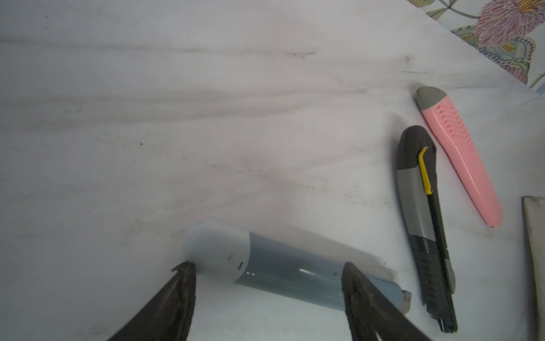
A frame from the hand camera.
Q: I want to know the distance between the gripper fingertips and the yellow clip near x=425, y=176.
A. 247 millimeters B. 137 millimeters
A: B
